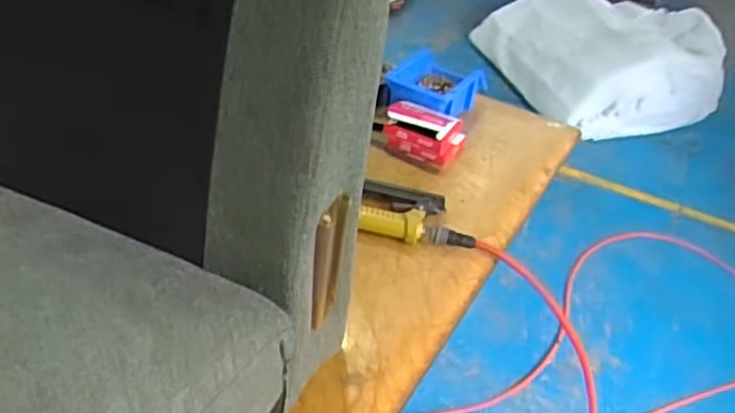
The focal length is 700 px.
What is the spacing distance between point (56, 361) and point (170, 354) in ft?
0.259

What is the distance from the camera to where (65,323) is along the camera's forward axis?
0.497m

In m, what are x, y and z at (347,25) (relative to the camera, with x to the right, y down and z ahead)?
(-0.015, -0.138, 0.535)

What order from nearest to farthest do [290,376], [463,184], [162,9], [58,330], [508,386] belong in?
[58,330]
[290,376]
[162,9]
[463,184]
[508,386]

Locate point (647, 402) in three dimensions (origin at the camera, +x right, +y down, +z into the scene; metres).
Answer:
(0.723, 0.505, 1.816)

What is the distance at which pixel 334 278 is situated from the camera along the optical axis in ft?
2.349

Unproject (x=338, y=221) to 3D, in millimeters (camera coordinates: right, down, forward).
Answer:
(-28, 14, 672)

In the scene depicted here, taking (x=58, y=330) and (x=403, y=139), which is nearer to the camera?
(x=58, y=330)

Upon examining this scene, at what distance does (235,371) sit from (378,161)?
2.214ft

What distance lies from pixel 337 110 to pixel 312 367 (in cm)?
30.9

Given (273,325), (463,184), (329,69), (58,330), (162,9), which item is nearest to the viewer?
(58,330)

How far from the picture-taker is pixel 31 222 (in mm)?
606

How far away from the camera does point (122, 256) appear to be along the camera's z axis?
1.944 feet

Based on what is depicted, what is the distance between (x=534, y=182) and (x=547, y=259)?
119.5 cm

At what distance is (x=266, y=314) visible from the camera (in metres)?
0.603

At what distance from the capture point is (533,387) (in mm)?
1914

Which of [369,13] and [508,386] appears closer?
[369,13]

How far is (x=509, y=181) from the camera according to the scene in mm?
1134

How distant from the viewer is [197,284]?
0.590 m

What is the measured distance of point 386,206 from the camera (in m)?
1.023

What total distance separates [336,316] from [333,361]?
0.071m

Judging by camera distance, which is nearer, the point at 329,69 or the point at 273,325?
the point at 329,69

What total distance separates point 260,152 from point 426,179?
0.577m
